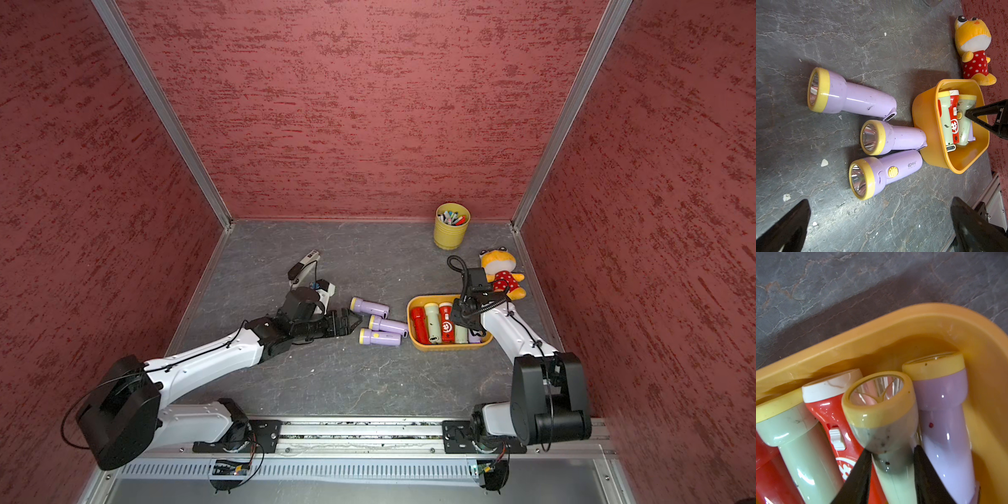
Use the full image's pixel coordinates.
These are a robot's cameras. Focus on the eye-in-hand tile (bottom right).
[request] distance the boxed lilac flashlight at (942, 404) and the pale green flashlight at (878, 409)
I need it in centimeters. Round it. Leave out the unit.
[reply] 5
[request] Range to the white-headed red flashlight at (826, 409)? I need it in centimeters. Round it. Leave out the unit.
[reply] 11
[request] I need to know: is the bench at (778, 295) over 8.4 cm from the camera? (yes/no)
[reply] Yes.
[request] Looking at this photo, what's the depth of the pale green flashlight at (878, 409)? I need it in centimeters. Round it. Leave out the unit.
[reply] 7
[request] How far away from the viewer does the surface at (945, 394) sit? I need it in centimeters. Round it. Leave out the unit.
[reply] 9
[request] The boxed lilac flashlight at (942, 404) and the surface at (810, 270): which one is nearer to the camera?
[reply] boxed lilac flashlight at (942, 404)
[request] How far does the surface at (758, 482) lie from the point of view of this shot? I need it in centimeters. Round it. Leave out the unit.
[reply] 13
[request] Which is farther from the spot the photo was taken from, the surface at (814, 268) or the surface at (886, 449)?
[reply] surface at (814, 268)
